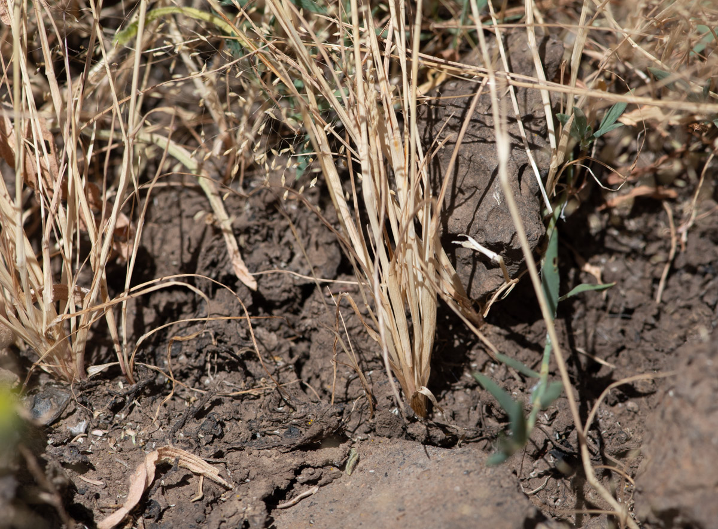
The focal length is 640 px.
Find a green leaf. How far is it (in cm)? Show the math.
Pixel: (168, 12)
Opposite edges: (115, 35), (219, 17)
Apparent span = √((219 − 115)² + (35 − 17)²) = 106 px
True span ≈ 5.1 cm
Distance = focal length × true span ÷ apparent span = 640 × 5.1 ÷ 106 = 30.8 cm
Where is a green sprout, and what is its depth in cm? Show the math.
Pixel: (542, 385)
Opposite edges: (506, 459), (560, 207)
Apparent span = √((560 − 506)² + (459 − 207)²) = 258 px
True span ≈ 9.2 cm
Distance = focal length × true span ÷ apparent span = 640 × 9.2 ÷ 258 = 22.8 cm
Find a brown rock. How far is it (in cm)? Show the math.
Pixel: (481, 168)
Opposite edges: (477, 297), (505, 36)
Apparent span = √((505 − 477)² + (297 − 36)²) = 262 px
True span ≈ 11.7 cm
Distance = focal length × true span ÷ apparent span = 640 × 11.7 ÷ 262 = 28.6 cm
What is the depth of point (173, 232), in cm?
33.7
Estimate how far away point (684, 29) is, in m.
0.293
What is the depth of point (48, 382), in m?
0.291
